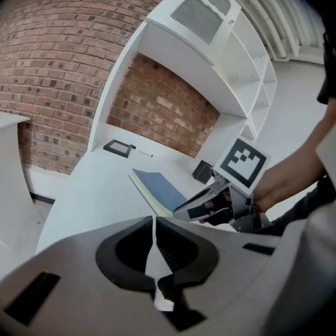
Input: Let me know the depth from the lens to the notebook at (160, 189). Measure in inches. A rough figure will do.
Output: The camera is 13 in from the notebook at (160, 189).
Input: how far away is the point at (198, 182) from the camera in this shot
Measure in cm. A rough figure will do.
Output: The point at (198, 182) sits about 61 cm away.
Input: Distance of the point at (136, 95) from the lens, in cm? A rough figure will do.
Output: Around 49 cm.
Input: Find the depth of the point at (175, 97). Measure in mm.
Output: It's roughly 590 mm from the lens.
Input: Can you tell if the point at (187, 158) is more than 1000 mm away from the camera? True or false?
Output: false
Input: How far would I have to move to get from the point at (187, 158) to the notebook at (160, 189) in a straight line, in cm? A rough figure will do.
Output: Somewhere around 53 cm.
